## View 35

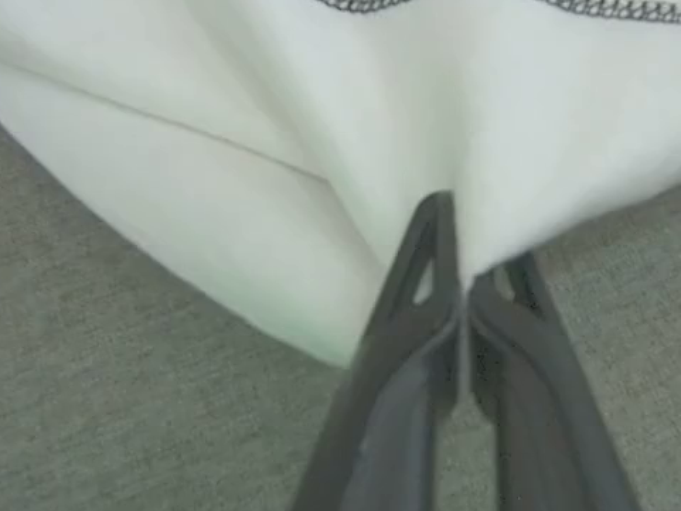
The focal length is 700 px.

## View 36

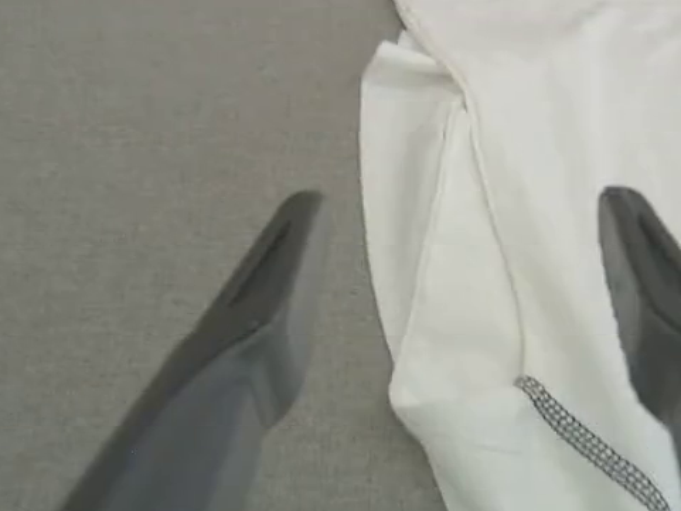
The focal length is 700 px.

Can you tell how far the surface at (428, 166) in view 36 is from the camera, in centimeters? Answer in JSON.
{"value_cm": 32.1}
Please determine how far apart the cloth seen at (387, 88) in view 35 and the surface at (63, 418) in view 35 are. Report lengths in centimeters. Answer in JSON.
{"value_cm": 10.0}
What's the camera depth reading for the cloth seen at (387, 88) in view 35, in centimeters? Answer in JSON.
{"value_cm": 13.9}
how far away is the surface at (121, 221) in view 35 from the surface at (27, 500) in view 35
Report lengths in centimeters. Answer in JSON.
{"value_cm": 6.0}
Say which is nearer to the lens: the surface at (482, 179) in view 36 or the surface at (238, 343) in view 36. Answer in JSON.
{"value": "surface at (238, 343) in view 36"}
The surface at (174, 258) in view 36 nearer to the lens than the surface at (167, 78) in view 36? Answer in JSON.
{"value": true}
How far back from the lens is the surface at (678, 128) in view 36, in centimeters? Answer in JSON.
{"value_cm": 33.2}
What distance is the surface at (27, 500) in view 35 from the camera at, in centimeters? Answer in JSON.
{"value_cm": 16.0}
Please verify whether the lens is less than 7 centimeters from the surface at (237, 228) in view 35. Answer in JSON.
{"value": false}
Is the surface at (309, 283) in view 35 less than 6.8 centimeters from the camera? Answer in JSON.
{"value": false}
